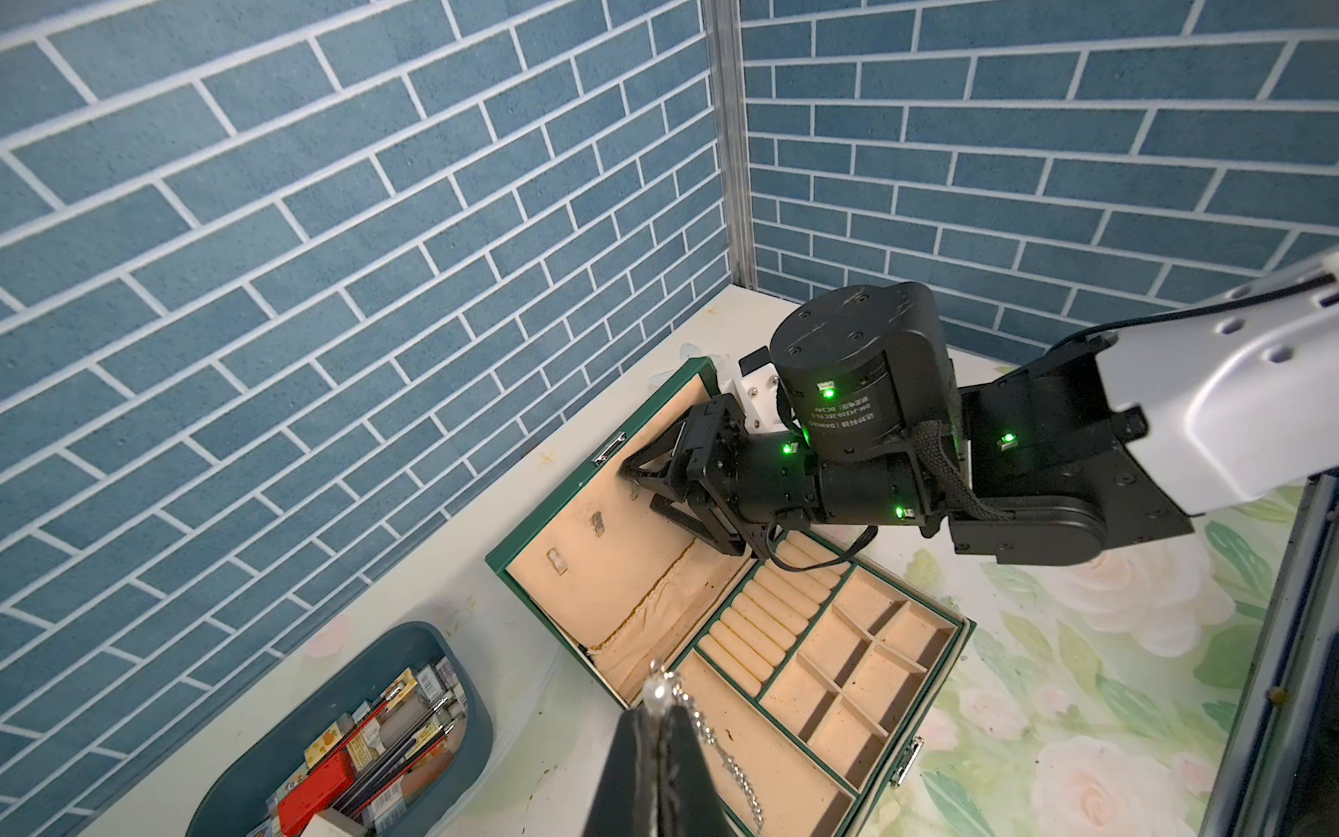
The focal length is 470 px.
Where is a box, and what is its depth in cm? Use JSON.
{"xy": [816, 658], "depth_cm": 38.0}
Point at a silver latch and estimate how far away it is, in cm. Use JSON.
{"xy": [918, 742], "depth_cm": 36.6}
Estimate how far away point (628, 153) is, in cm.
62.9
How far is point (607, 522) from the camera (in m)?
0.365
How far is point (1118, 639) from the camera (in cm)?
38.4
